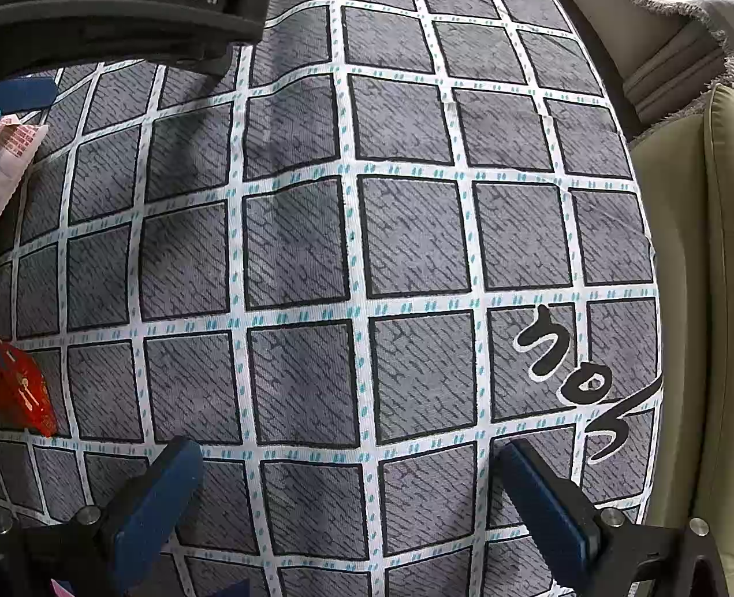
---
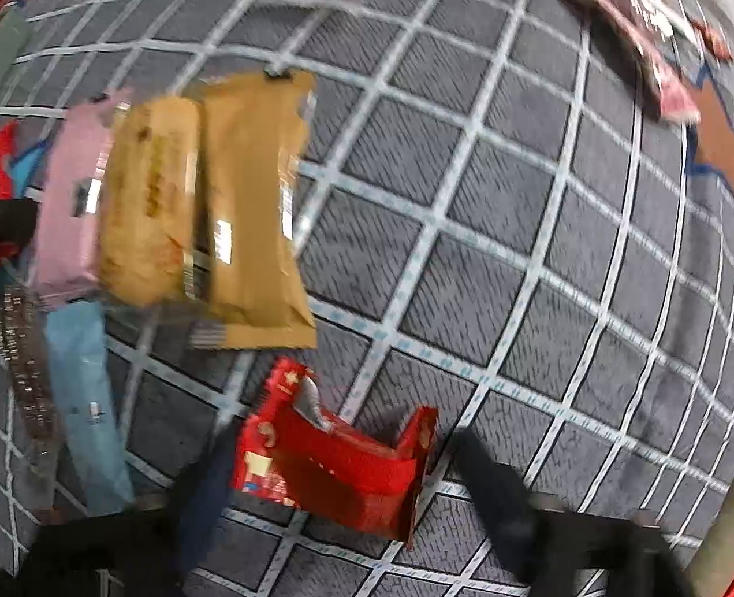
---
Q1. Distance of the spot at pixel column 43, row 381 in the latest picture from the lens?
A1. Roughly 0.116 m from the viewpoint.

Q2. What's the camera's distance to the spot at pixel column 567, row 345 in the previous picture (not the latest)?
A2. 0.126 m from the camera.

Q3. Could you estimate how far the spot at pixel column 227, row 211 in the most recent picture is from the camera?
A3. The camera is 0.114 m from the spot at pixel column 227, row 211 in the most recent picture.

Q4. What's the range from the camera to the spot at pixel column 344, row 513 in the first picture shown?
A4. Maybe 0.118 m.

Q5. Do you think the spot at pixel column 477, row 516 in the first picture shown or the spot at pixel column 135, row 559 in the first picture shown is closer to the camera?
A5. the spot at pixel column 135, row 559 in the first picture shown

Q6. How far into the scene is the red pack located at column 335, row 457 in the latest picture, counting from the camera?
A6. Close to 0.108 m.

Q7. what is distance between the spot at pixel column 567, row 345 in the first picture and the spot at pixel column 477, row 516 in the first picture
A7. ~0.077 m

